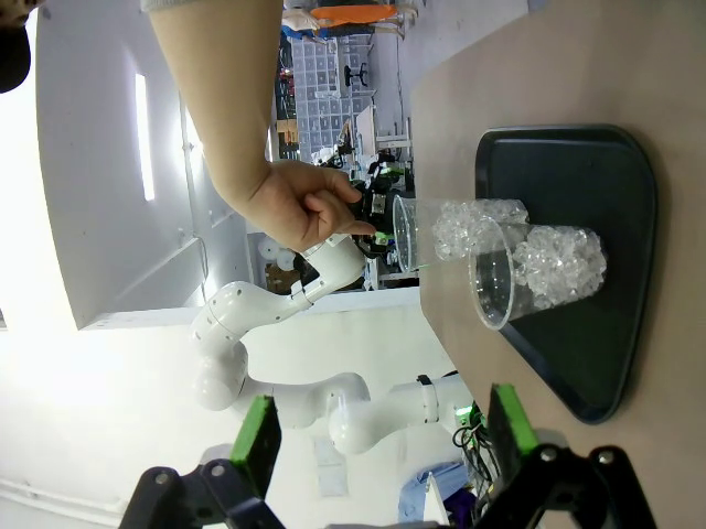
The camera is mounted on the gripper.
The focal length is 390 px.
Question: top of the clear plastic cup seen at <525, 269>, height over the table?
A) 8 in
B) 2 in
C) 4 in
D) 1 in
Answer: C

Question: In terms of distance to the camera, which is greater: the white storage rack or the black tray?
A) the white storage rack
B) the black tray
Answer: A

